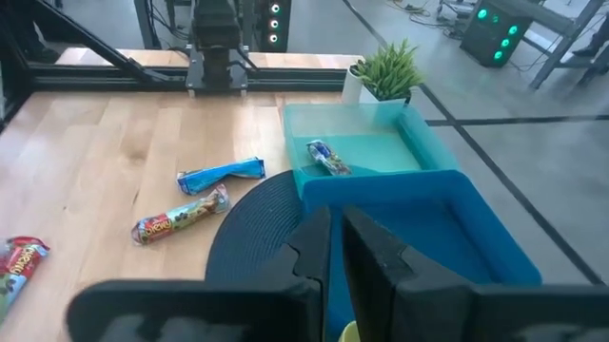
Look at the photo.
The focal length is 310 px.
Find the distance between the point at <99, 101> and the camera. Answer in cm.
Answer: 61.3
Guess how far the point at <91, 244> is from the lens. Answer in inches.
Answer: 15.5
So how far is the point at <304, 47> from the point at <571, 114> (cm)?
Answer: 267.8
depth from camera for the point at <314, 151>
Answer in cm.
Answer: 54.6
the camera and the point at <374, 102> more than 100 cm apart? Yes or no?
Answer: no
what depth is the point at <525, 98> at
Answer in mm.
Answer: 3031
